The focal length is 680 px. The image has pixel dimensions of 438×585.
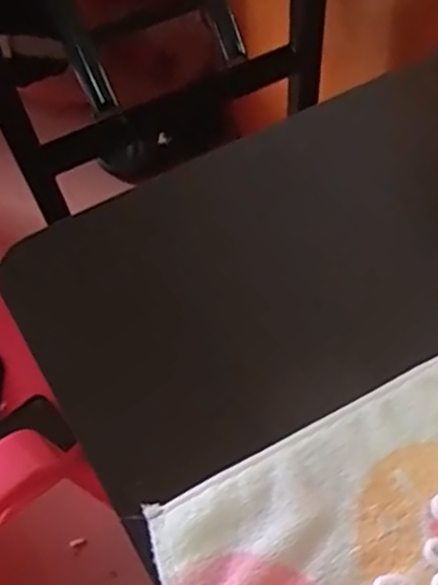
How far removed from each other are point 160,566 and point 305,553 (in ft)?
0.237

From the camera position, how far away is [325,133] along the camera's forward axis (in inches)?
19.16

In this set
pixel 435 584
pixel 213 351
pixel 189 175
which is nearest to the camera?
pixel 435 584

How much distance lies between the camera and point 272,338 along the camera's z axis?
1.854 feet

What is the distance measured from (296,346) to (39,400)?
1.295 feet

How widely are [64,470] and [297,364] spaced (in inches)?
9.27

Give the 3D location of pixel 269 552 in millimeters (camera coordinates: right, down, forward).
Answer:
(25, 130, 326)

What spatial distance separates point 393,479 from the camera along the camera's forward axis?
0.341 m

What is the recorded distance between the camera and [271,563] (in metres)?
0.323

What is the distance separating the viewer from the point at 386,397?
36.4 centimetres

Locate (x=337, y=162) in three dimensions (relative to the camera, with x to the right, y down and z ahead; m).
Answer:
(0.089, -0.095, 0.505)

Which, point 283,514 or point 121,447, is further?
point 121,447

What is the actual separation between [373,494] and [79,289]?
23.5 cm

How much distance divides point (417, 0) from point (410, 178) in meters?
0.441

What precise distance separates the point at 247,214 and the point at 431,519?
0.818 ft

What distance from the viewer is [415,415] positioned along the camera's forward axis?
0.357 meters

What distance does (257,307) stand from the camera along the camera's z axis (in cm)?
54.4

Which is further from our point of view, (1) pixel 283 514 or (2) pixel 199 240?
(2) pixel 199 240

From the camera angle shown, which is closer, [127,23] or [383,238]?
[383,238]

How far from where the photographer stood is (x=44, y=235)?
43.9cm

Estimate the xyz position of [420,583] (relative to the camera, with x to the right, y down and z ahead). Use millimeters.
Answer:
(98, 143, 311)

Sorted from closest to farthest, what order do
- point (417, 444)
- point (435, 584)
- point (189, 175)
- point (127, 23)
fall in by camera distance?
1. point (435, 584)
2. point (417, 444)
3. point (189, 175)
4. point (127, 23)

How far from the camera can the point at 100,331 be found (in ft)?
1.599
